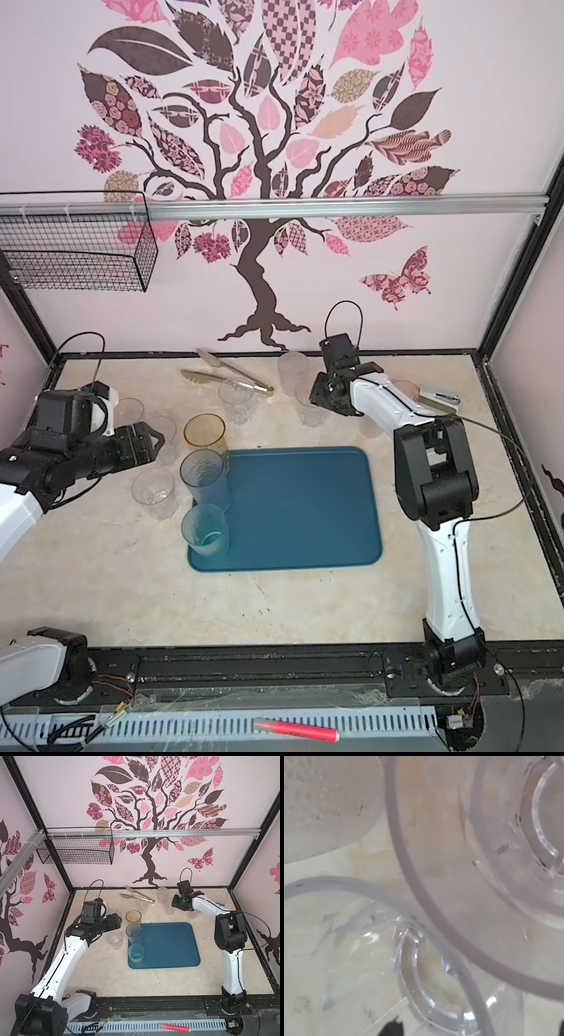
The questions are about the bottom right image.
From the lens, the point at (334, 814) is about 154 millimetres away.
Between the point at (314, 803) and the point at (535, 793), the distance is 89 millimetres.
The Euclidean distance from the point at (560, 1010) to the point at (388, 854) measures 105 millimetres.
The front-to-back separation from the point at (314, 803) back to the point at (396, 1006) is 55 millimetres.
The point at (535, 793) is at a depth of 155 millimetres.
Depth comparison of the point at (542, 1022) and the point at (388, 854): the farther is the point at (388, 854).
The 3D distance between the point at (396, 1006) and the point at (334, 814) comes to 92 millimetres.
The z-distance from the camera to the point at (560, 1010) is 161 millimetres.
